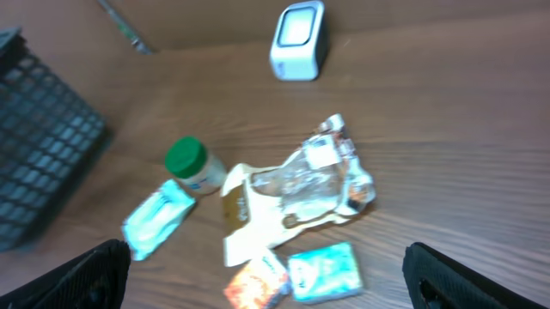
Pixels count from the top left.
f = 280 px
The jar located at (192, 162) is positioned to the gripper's left.
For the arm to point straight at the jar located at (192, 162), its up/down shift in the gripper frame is 4 in down.
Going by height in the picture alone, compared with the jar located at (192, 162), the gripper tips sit lower.
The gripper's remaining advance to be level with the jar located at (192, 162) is 12 in.
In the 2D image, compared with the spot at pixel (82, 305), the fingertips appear higher.
